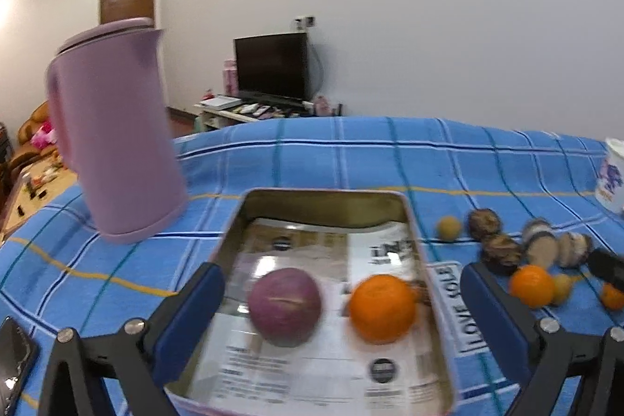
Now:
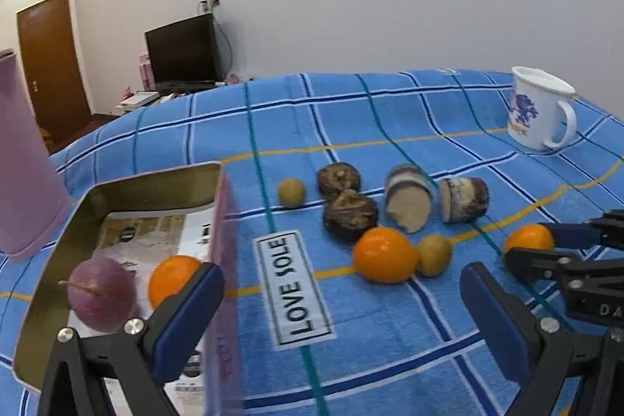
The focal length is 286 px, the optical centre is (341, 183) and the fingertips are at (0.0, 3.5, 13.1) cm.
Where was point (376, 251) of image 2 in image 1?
[531, 283]
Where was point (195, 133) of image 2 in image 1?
[346, 157]
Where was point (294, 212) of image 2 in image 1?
[451, 246]
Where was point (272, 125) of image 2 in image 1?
[418, 164]
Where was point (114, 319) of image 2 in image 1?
[304, 331]
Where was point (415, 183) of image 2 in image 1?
[550, 234]
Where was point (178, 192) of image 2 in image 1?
[338, 212]
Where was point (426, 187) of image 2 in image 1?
[555, 237]
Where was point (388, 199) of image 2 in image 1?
[529, 243]
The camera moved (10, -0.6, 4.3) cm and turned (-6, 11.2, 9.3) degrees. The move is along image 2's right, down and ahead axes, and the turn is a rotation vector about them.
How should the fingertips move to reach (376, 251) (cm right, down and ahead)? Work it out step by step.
In image 1: (531, 283)
Lens distortion: too large to triangulate
Estimated depth ≈ 16.7 cm
Right of the camera = (x - centre x) × depth / focal length = (376 - 341) × 16.7 / 286 = 2.0 cm
Down from the camera = (y - centre y) × depth / focal length = (251 - 183) × 16.7 / 286 = 4.0 cm
Offset = (right, down, depth) - fingertips = (2.0, 4.0, 16.7) - (0.0, 3.5, 13.1) = (2.0, 0.5, 3.6) cm
If I closed now, would that point be between the fingertips? no
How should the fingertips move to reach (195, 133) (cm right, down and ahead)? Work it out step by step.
In image 1: (346, 157)
Lens distortion: too large to triangulate
Estimated depth ≈ 30.2 cm
Right of the camera ≈ -17.3 cm
Down from the camera ≈ -5.9 cm
Offset = (right, down, depth) - fingertips = (-17.3, -5.9, 30.2) - (0.0, 3.5, 13.1) = (-17.3, -9.4, 17.1) cm
If I closed now, would that point be between the fingertips? no
